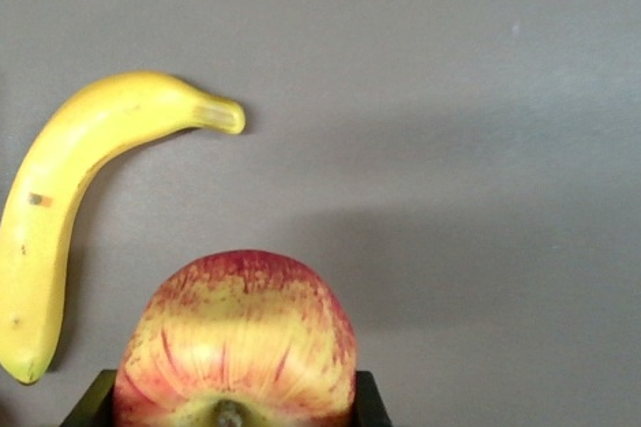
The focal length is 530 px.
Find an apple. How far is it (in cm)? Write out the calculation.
Pixel: (233, 385)
Opposite edges: (113, 392), (355, 392)
Apparent size = 355 − 113 = 242 px
Physical size ≈ 6.2 cm
Depth = focal length × physical size ÷ apparent size = 530 × 6.2 ÷ 242 = 13.6 cm
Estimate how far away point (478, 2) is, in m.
0.282
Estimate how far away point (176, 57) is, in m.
0.290
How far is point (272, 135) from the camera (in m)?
0.293
